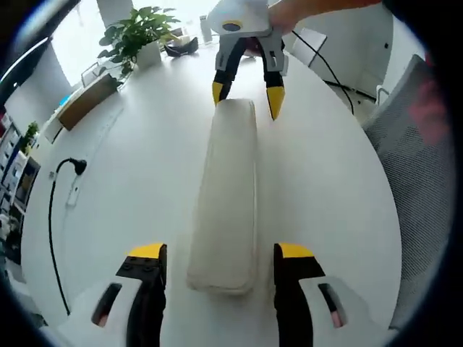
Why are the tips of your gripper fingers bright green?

They aren't green; the tips of my gripper fingers are yellow.

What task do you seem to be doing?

Grasping or handling a long off-white object with two grippers.

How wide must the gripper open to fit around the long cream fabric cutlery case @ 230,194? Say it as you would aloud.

five centimetres

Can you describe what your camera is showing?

A long off-white object lies on a white table between my yellow-tipped black gripper fingers, with another similar gripper at its far end and a potted plant in the background.

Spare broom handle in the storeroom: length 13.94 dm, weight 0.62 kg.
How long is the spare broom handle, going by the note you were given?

The note gives the spare broom handle's length as 13.94 dm.

